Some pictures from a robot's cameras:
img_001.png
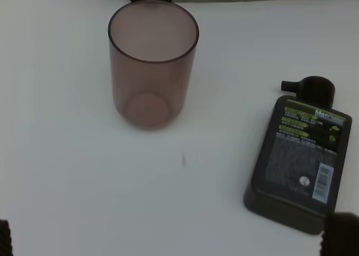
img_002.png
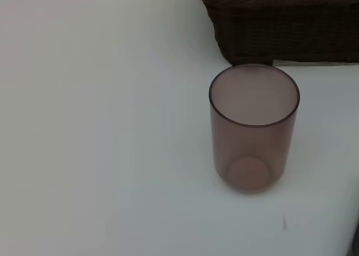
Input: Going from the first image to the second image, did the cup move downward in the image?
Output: yes
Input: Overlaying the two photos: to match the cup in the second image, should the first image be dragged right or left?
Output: right
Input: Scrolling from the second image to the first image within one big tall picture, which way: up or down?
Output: down
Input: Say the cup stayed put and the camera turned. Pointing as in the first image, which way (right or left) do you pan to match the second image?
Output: left
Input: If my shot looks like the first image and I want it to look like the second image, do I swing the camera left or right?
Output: left
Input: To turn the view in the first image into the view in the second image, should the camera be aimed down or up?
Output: up
